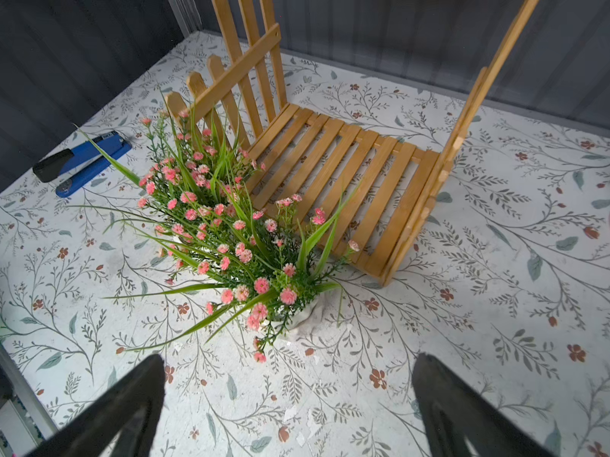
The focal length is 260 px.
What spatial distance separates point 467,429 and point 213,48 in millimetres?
786

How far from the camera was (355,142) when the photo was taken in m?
0.445

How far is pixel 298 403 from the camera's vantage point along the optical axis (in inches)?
11.32

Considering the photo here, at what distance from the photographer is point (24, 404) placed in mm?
308

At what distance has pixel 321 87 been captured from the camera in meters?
0.527

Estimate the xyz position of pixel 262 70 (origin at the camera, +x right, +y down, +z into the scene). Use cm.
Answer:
(-6.6, -22.7, 39.0)

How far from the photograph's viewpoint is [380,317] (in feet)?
1.051

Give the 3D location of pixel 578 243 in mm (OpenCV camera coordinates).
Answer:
(348, 18, 340)

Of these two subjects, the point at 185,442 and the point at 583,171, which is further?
the point at 583,171

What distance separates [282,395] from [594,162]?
53.3 cm

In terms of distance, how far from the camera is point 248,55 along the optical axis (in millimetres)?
355

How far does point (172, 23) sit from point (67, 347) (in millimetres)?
765

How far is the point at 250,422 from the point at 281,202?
0.758 ft

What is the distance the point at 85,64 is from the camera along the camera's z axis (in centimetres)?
55.4

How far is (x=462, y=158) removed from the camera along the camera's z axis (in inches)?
16.36

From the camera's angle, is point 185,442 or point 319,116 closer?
point 185,442

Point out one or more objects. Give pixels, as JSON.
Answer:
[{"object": "pink plants", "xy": [231, 238]}]
